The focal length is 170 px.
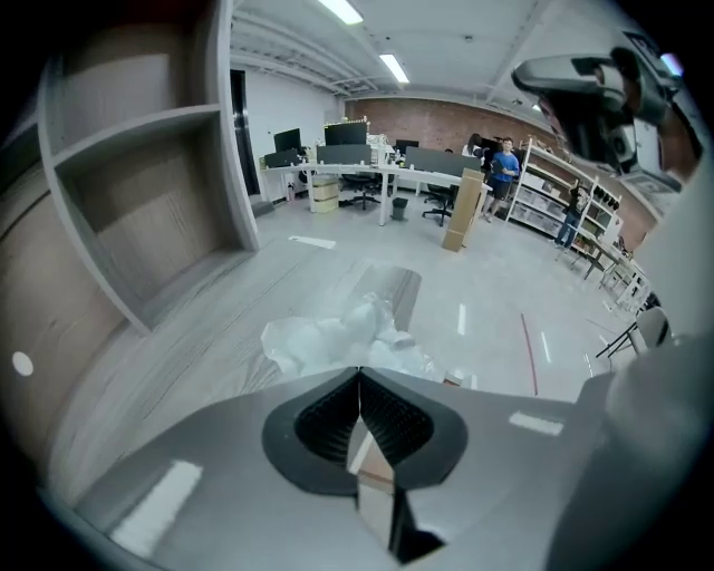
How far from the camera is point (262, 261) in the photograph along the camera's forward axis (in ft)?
0.929

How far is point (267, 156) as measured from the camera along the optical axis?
2289mm

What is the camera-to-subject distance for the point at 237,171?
214 mm

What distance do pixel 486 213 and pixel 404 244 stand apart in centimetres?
276.9

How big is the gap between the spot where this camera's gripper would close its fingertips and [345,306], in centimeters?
10.8

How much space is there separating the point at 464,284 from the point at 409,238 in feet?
3.007

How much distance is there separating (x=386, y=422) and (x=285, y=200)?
4180 mm

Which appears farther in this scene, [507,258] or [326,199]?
[326,199]

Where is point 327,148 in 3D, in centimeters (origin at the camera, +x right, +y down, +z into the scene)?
(-40.0, -180.9, 186.5)

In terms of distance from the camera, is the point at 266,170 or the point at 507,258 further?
the point at 266,170

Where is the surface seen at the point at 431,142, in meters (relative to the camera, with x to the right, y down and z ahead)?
(1.885, -3.641, 3.326)

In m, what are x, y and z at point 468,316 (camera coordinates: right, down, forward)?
(0.812, 0.236, 1.094)

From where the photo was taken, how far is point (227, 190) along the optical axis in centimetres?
23.3

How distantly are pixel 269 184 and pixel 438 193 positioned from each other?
3.134m

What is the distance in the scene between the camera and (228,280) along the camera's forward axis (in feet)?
0.795

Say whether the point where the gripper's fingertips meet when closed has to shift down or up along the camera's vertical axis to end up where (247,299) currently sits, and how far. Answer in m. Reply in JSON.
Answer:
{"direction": "up", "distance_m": 0.032}

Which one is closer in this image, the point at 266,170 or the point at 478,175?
the point at 478,175

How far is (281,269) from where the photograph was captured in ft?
0.872

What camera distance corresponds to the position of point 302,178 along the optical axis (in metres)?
3.301

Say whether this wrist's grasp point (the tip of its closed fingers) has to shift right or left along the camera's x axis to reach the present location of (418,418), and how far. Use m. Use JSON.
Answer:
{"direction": "right", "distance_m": 0.018}

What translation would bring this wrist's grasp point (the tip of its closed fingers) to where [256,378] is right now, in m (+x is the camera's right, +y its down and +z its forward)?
(-0.106, 0.038, 0.026)

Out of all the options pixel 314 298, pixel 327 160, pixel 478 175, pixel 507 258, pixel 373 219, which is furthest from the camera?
pixel 373 219

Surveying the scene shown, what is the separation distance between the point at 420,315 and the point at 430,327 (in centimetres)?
11.3

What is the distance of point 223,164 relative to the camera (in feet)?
0.655

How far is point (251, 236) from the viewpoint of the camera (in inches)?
11.50

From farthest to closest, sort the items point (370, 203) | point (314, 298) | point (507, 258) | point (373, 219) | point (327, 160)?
point (370, 203) > point (373, 219) > point (327, 160) > point (507, 258) > point (314, 298)

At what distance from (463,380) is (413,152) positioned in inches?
83.20
